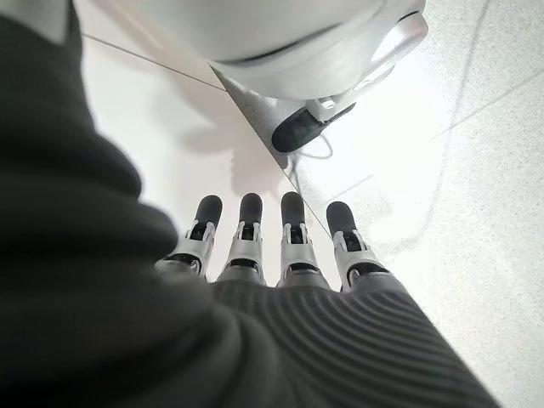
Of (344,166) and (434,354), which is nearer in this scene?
(434,354)

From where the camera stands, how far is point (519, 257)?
18.82 inches

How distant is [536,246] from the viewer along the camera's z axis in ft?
1.533

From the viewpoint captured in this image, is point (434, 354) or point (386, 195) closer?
point (434, 354)

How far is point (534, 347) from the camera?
1.602 ft

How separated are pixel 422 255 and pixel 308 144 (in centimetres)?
30.7

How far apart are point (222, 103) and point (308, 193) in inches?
10.28

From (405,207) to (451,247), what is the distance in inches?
4.21

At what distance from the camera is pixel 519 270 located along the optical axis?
0.481 metres

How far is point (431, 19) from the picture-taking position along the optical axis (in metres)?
0.454

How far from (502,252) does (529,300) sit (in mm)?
94

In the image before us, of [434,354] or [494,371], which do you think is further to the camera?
[494,371]

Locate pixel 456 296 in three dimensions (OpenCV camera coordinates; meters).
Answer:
(0.388, 0.204, 0.523)

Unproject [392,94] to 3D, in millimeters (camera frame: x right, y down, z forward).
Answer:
(252, -171, 492)

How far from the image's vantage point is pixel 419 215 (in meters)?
0.518

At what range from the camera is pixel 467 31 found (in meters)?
0.445

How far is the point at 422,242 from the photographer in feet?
1.724

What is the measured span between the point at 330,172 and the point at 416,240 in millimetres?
210

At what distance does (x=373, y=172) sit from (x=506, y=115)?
0.215 metres

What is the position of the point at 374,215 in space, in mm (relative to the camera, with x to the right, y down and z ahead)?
(244, 53, 543)

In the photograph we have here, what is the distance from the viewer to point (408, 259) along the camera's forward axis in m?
0.540
